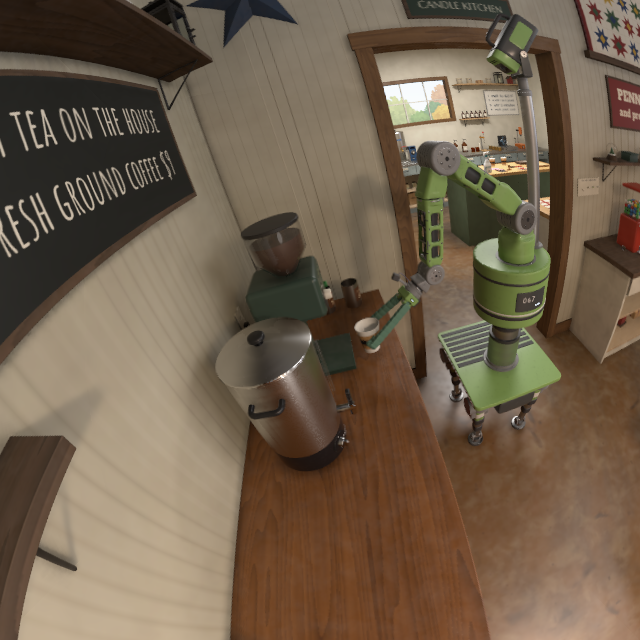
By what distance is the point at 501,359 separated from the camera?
1277 mm

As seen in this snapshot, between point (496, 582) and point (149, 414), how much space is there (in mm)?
1621

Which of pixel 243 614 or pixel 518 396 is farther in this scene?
pixel 518 396

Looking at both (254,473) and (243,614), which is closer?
(243,614)

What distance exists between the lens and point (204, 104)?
1.07 m

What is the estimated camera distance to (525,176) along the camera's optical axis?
2889 millimetres

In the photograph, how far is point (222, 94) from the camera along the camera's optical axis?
1051mm

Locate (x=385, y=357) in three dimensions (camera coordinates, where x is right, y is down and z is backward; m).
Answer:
(0.244, 0.140, -1.098)

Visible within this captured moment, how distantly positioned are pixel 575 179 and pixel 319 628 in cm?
239.7

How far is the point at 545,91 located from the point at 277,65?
60.50 inches

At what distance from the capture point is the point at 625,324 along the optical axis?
1.56 meters

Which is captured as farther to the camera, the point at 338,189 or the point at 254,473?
the point at 338,189

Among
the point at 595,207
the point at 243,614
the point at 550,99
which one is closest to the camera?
the point at 243,614

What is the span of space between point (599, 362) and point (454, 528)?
6.753 ft

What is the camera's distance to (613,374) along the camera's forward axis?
4.698ft

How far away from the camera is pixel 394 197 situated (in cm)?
136.2

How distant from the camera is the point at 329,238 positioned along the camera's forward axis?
1.49 meters

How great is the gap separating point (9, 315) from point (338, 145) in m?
1.36

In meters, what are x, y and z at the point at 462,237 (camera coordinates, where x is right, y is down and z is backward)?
(1.890, -1.094, -3.587)

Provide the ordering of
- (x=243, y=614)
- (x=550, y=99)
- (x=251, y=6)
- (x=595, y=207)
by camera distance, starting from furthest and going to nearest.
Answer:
(x=595, y=207) → (x=550, y=99) → (x=251, y=6) → (x=243, y=614)

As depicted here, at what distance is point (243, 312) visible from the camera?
1.25m

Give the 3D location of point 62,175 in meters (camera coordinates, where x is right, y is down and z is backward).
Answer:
(-0.475, -0.267, -0.365)

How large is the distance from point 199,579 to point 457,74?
679.9 cm
